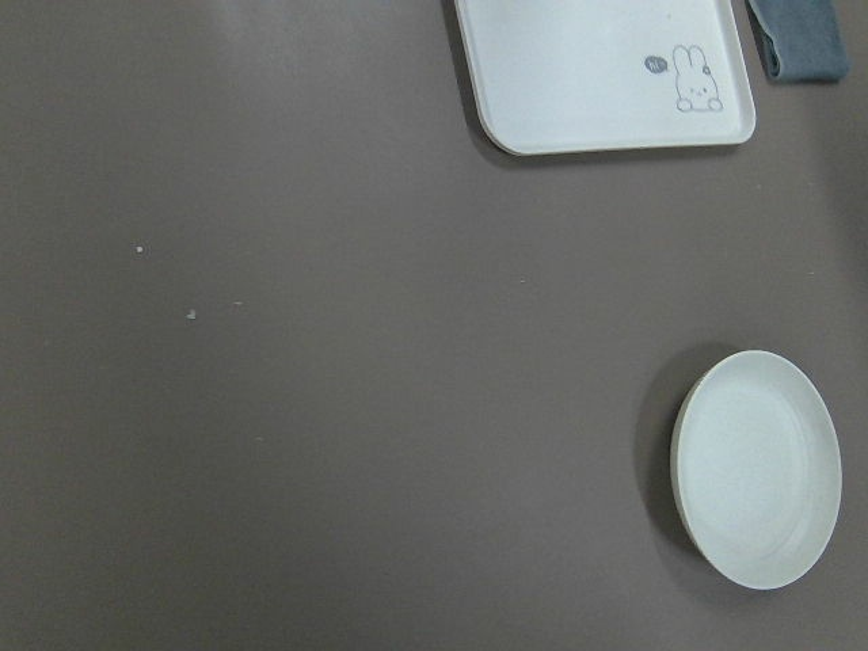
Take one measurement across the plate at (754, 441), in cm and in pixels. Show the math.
Real size ≈ 19.7 cm
Edges: (756, 351), (756, 587)
Size in the image = 587 − 351 = 236 px
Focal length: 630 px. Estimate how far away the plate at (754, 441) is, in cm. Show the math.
Depth = focal length × real size / size in the image = 630 × 19.7 / 236 = 52.6 cm
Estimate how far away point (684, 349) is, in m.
0.548
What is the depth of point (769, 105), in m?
0.633
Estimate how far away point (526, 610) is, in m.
0.455
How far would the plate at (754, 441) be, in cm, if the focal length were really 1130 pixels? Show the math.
Depth = focal length × real size / size in the image = 1130 × 19.7 / 236 = 94.3 cm
